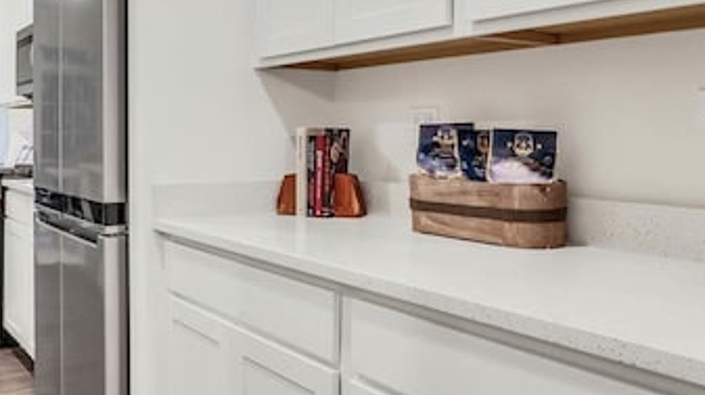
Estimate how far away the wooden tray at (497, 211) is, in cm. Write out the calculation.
Opposite edges: (408, 207), (568, 214)
Real size ≈ 33.2 cm
Size in pixels = √((568 - 408)² + (214 - 207)²) = 160 px
Focal length ≈ 740 px
Depth = focal length · real size / size in pixels = 740 · 33.2 / 160 = 153.6 cm
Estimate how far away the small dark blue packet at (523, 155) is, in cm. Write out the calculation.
Opposite edges: (489, 155), (558, 155)
Real size ≈ 14.4 cm
Size in pixels = 558 - 489 = 69 px
Depth = focal length · real size / size in pixels = 740 · 14.4 / 69 = 154.4 cm
